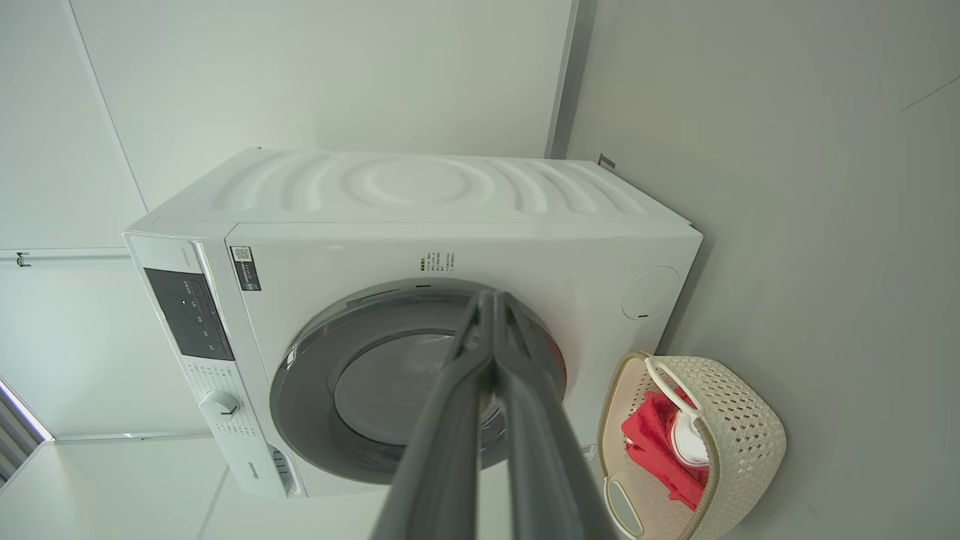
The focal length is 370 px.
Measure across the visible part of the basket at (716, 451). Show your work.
Real size ≈ 27.1 cm
Edge pixels: (599, 442), (781, 457)
Size in pixels = √((781 - 599)² + (457 - 442)²) = 183 px
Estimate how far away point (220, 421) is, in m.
0.520
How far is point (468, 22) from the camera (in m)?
0.880
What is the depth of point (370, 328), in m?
0.470
